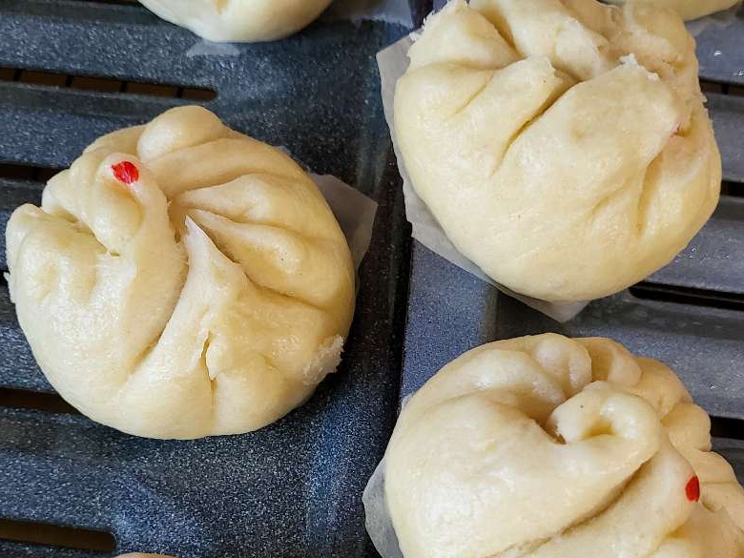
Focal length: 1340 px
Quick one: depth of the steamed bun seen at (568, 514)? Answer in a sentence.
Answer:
The camera is separated from the steamed bun seen at (568, 514) by 27.7 centimeters.
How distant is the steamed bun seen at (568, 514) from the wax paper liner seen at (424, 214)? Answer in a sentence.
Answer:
The actual distance between the wax paper liner seen at (424, 214) and the steamed bun seen at (568, 514) is close to 9.7 centimeters.
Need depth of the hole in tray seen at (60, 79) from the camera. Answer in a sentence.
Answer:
Measured from the camera, the hole in tray seen at (60, 79) is 40.0 centimeters away.
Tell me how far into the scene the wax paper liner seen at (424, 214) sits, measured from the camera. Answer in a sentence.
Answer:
Looking through the camera, the wax paper liner seen at (424, 214) is about 33.9 centimeters away.
